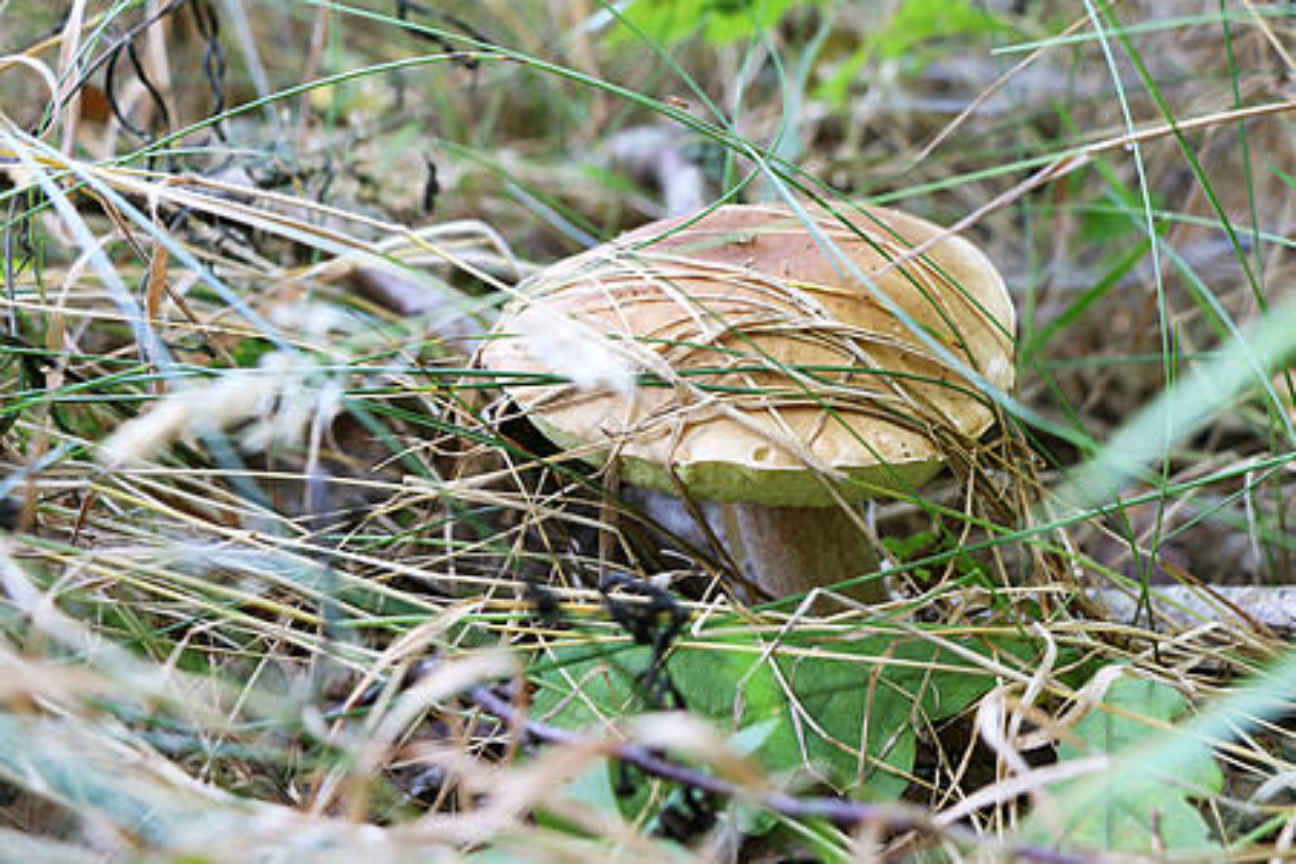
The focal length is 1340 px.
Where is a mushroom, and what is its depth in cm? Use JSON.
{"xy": [764, 372], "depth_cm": 28.4}
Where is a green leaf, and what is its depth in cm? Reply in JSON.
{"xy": [787, 698], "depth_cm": 27.8}
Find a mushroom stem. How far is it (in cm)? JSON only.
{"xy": [807, 551], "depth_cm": 32.8}
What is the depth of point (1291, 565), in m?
0.371
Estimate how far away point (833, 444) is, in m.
0.274
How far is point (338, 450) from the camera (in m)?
0.397
